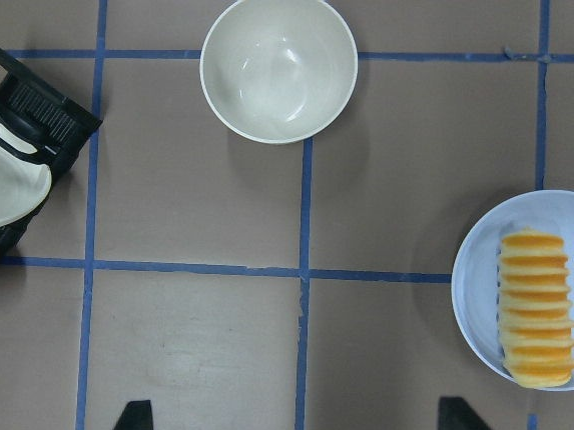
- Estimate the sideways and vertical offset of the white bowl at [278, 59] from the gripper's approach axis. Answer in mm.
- 9 millimeters right / 215 millimeters up
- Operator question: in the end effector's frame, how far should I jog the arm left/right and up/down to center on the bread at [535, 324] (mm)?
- 248 millimeters right / 52 millimeters down
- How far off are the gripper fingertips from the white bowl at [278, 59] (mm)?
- Roughly 428 millimeters
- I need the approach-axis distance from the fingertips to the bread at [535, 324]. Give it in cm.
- Roughly 27.4 centimeters
